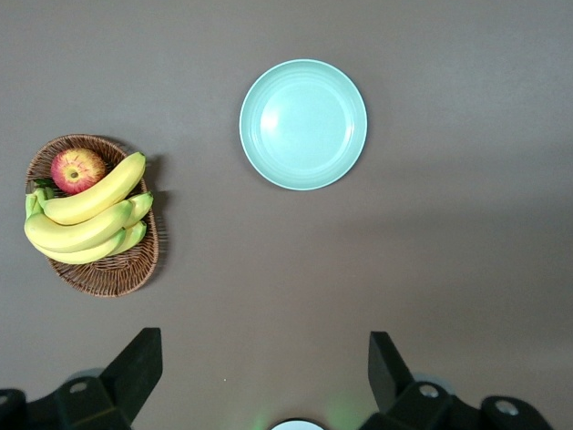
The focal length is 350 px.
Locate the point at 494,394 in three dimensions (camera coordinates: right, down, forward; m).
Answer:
(0.396, 0.342, 0.663)

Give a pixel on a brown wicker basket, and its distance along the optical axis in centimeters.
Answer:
[102, 273], 62.3 centimeters

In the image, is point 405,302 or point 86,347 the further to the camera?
point 86,347

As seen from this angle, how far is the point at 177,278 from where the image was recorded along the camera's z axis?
25.08 inches

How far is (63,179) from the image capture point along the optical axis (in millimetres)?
530

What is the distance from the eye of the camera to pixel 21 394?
0.327 feet

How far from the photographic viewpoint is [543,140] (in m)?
0.570

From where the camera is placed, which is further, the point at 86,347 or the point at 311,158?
the point at 86,347

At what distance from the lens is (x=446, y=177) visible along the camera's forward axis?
585 millimetres

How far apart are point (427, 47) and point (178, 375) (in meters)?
0.728

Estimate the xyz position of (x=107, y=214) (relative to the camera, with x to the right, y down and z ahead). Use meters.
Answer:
(-0.265, -0.001, 0.522)

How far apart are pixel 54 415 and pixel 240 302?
557 mm

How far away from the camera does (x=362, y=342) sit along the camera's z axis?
652 mm

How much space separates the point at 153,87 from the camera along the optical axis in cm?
56.9

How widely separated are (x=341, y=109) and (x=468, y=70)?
0.682 ft

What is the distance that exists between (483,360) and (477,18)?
0.587m

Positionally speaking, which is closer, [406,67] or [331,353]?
[406,67]

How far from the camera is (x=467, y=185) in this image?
58.7 cm
